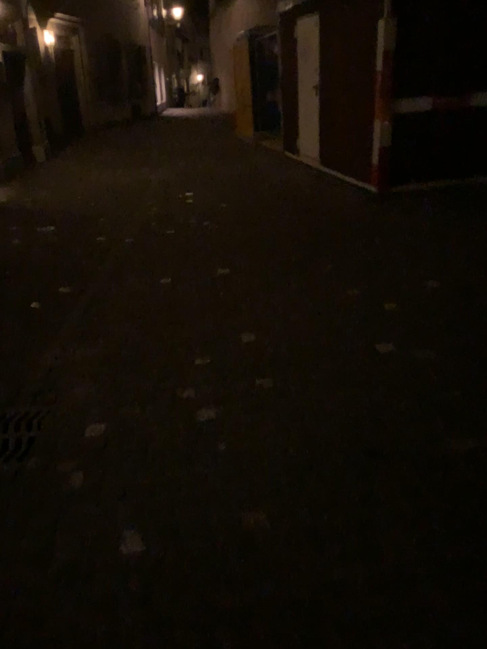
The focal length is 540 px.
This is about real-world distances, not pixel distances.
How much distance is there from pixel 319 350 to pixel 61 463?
156 centimetres

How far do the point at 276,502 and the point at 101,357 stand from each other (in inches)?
64.4

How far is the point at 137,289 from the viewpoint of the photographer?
4.23 m

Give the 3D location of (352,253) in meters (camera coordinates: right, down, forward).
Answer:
(0.98, -0.57, 4.75)

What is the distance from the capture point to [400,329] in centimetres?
331

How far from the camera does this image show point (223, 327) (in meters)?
3.51

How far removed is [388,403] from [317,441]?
0.47m

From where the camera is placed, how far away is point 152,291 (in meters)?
4.16

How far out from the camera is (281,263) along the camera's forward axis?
15.0ft

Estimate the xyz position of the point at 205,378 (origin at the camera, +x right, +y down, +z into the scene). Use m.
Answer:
(-0.20, 0.33, 2.93)

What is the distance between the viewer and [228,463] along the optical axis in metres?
2.22

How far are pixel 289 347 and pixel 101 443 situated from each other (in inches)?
49.8

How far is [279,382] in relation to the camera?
2826mm

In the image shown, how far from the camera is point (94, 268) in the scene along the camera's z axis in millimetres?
4766

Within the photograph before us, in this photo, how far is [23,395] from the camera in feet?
9.42

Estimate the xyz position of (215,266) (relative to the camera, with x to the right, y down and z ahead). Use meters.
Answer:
(-0.23, -0.44, 4.58)

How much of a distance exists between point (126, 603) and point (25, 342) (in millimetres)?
2216
